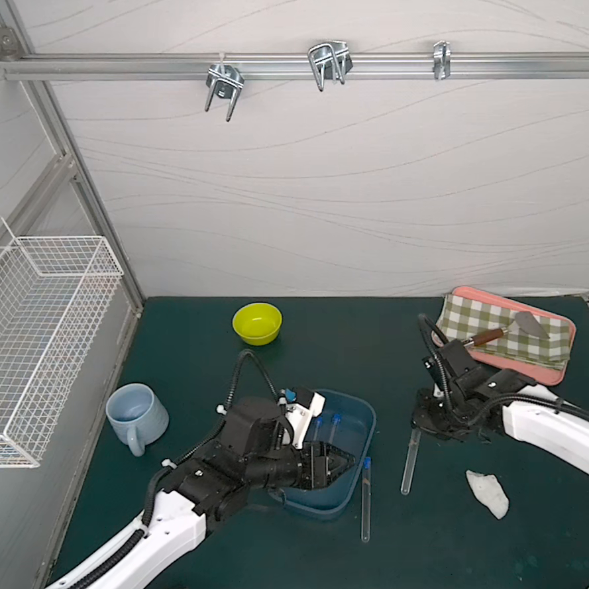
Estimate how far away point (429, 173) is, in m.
1.00
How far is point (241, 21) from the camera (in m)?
0.79
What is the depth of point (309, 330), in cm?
114.2
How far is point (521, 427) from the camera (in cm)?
59.2
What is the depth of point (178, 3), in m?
0.77
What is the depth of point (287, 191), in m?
1.06
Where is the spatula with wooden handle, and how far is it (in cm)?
(527, 321), 118.6 cm
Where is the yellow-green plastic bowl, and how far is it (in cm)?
(256, 323), 115.1 cm
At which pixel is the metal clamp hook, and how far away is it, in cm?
(334, 56), 77.0 cm
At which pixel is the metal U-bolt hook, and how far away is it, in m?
(224, 80), 0.816 m
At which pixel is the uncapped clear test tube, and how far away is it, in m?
(367, 489), 0.909 m
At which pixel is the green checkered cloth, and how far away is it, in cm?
(472, 317), 119.9 cm
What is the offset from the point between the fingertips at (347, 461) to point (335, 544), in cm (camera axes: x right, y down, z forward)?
-2.2, 17.1, 9.4
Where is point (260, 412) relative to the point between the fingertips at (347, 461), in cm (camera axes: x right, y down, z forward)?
-11.0, -9.8, -14.4
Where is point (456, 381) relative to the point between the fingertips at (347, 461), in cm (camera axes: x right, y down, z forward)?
15.4, -13.3, -8.5
